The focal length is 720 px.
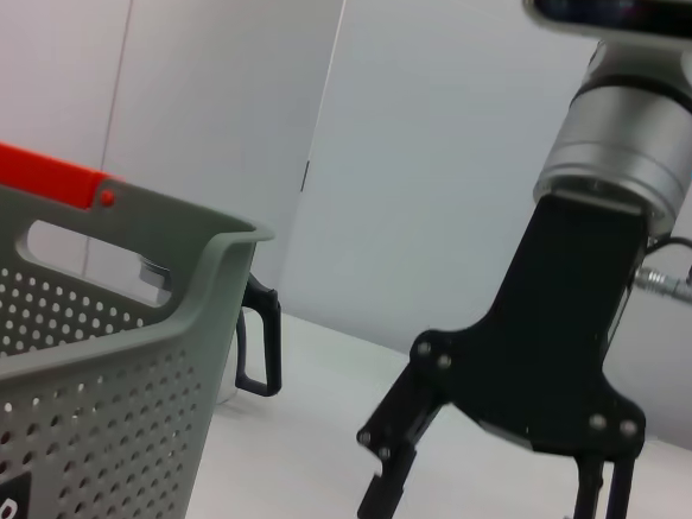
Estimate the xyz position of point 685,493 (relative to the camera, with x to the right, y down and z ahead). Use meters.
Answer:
(0.325, 0.224, 0.695)

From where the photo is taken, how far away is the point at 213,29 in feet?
2.34

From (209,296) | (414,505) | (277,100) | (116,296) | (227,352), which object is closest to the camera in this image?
(209,296)

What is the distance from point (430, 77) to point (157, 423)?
2.367 feet

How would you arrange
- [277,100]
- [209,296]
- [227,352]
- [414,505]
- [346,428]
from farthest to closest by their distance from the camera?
[277,100]
[346,428]
[414,505]
[227,352]
[209,296]

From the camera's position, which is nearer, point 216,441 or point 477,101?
point 216,441

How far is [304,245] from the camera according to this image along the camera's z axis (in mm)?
1007

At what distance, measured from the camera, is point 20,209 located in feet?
1.43

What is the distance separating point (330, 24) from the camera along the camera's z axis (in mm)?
940

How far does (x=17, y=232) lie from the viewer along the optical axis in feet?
1.43

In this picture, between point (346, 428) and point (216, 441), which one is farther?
point (346, 428)

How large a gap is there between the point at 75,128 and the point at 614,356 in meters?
0.68

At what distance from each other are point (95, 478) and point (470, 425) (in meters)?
0.51

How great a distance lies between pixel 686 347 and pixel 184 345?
0.75 metres

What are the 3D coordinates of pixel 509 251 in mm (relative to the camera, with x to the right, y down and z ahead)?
(210, -11, 929)

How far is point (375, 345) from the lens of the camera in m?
0.95

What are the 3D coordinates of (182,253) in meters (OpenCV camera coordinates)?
(-0.091, -0.003, 0.401)

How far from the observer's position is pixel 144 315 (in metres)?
0.41

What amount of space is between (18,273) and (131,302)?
7.9cm

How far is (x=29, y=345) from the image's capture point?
43.9 cm

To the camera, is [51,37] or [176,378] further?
[51,37]

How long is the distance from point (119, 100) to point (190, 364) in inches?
14.72

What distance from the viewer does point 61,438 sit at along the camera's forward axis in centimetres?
24.9
